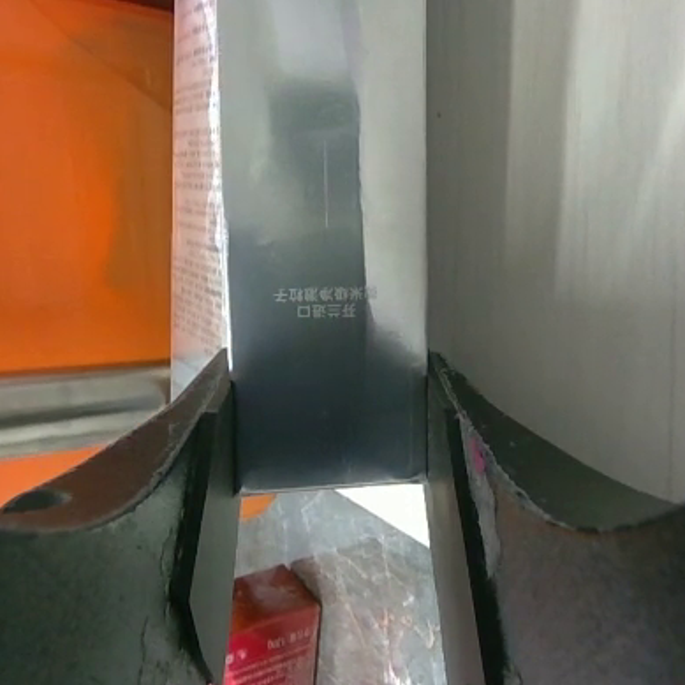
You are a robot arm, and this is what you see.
If the photo were rotated 360 degrees, which side would the cream board at (x=671, y=25) end up on, right or left? Format: JSON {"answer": "right"}
Suppose you stand behind the camera facing the same way. Which shoulder, right or left, is the cream board at (x=671, y=25) farther from? Format: JSON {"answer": "left"}
